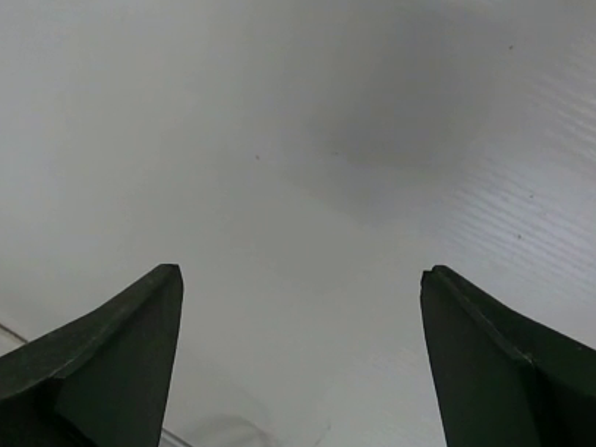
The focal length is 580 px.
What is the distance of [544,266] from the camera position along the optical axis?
25.5 centimetres

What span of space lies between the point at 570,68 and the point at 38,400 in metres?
0.21

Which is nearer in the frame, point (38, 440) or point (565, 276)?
point (38, 440)

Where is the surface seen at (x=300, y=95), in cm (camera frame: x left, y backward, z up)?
(-0.1, -26.2, 5.8)

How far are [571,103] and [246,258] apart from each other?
17.9 centimetres

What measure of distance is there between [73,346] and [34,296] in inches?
13.72

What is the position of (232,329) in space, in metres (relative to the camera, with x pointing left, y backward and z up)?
(0.039, -0.347, -0.062)

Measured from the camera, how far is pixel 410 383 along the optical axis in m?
0.32

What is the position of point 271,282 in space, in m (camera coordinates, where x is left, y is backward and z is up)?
(0.014, -0.319, -0.032)

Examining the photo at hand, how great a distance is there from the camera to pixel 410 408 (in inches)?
12.70

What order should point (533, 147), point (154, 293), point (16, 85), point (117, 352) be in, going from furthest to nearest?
point (16, 85) > point (533, 147) > point (154, 293) > point (117, 352)

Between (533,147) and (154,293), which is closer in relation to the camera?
(154,293)

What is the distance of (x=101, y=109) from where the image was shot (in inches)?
12.18

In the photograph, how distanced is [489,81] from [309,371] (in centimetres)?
19.4

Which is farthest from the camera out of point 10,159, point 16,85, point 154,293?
point 10,159

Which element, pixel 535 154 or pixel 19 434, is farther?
pixel 535 154

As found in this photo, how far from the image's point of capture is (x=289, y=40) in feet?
0.83

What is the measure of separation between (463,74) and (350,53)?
48mm

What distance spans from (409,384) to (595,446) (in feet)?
0.86

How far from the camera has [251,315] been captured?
1.103 feet

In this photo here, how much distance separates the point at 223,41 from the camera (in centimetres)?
26.4

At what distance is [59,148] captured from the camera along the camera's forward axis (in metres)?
0.34

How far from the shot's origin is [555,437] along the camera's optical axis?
72 mm
